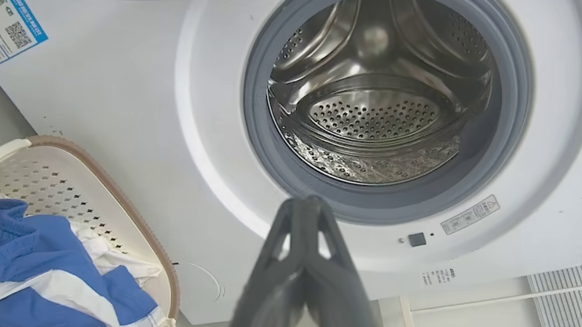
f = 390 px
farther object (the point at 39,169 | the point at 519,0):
the point at 39,169
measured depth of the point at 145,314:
53.1 cm
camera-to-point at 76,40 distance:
47.9 cm
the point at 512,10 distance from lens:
37.9 cm
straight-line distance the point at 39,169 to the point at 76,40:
16.1 cm
